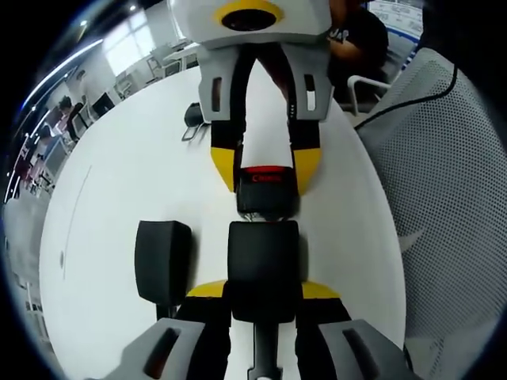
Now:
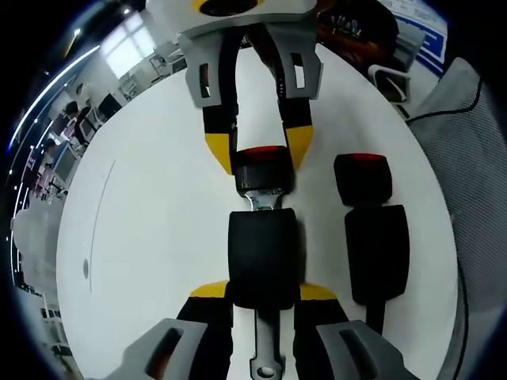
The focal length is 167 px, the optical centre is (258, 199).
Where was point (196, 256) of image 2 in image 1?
[127, 248]
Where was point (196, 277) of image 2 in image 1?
[124, 265]
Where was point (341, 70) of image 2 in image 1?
hidden
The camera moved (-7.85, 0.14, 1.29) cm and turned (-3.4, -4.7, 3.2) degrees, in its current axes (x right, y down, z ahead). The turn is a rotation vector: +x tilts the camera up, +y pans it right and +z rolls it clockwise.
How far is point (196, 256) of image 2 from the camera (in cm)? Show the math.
Same point in image 1: (127, 248)
Lens distortion: too large to triangulate
Depth by eye ≈ 14.6 cm
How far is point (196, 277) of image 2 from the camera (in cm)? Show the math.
Same point in image 1: (124, 265)
Lens distortion: too large to triangulate
Depth by eye ≈ 13.8 cm
